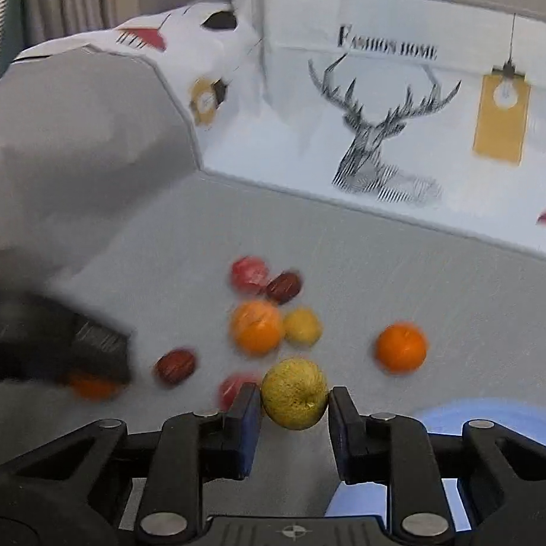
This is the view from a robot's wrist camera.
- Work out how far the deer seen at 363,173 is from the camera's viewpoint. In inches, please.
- I'd say 19.4 in.
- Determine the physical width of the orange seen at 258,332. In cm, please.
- Around 3.8 cm across.
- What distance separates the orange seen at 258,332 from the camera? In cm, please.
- Around 30.0 cm.
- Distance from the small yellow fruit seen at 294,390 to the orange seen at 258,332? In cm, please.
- Just about 16.1 cm.
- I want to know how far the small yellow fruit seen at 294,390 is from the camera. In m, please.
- 0.141 m, roughly.
